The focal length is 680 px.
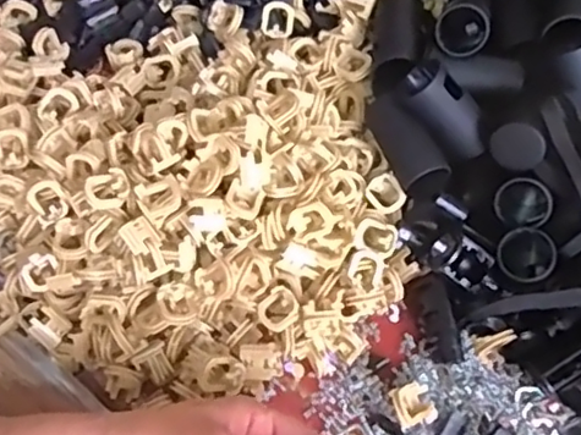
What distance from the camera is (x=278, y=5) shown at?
1.519ft

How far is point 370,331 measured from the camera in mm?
433

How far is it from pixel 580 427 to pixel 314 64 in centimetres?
27.8

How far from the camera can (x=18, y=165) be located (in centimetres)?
42.7

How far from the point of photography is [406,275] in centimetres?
43.9

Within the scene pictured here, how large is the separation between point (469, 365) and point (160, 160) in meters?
0.225

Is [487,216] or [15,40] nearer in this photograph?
[487,216]

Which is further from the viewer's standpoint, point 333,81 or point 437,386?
point 333,81

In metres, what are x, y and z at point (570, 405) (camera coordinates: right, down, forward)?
(0.167, 0.112, 0.416)

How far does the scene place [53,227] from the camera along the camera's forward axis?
1.347 feet

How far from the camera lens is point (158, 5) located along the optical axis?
485 mm

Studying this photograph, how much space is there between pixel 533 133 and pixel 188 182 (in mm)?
202

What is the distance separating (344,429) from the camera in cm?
41.1

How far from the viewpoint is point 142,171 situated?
0.408 meters

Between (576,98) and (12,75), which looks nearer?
(576,98)

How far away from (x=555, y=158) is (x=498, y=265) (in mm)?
70

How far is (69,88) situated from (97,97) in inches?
0.75

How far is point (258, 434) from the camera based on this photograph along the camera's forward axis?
33.7 cm

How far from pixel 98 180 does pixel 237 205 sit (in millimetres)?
85

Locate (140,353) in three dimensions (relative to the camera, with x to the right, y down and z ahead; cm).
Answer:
(-8.7, 7.9, 39.2)

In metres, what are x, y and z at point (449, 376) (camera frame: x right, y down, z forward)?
(0.096, 0.097, 0.419)
